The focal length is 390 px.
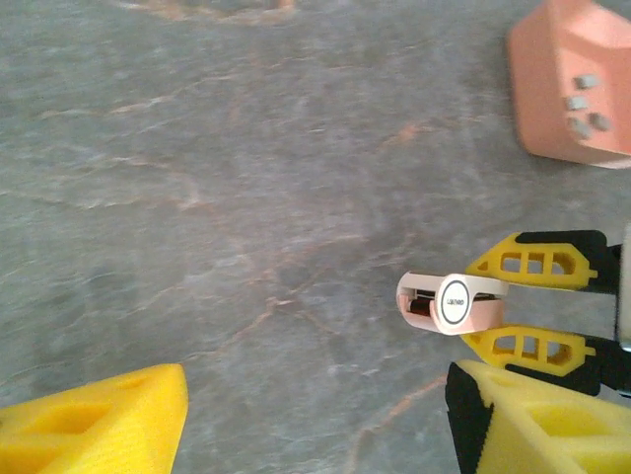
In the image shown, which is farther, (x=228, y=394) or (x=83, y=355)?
(x=228, y=394)

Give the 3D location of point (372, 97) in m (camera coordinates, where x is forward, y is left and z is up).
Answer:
(0.259, -0.041, 0.094)

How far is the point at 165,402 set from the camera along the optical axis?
3.26 inches

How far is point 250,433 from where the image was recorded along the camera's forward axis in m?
0.194

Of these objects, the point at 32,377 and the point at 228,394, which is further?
the point at 228,394

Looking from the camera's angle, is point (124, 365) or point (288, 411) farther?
point (288, 411)

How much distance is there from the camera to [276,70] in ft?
0.744

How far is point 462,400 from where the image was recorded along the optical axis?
0.273ft

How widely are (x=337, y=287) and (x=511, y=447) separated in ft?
0.543

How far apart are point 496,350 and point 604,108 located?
0.354 metres

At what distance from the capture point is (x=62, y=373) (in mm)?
160

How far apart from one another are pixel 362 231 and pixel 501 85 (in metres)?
0.202

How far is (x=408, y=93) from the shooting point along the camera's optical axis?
27.5 centimetres

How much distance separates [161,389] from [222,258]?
0.120 m

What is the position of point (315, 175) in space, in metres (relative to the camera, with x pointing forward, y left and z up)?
(0.230, -0.003, 0.037)

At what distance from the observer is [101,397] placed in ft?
0.241

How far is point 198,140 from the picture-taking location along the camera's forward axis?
20.0cm
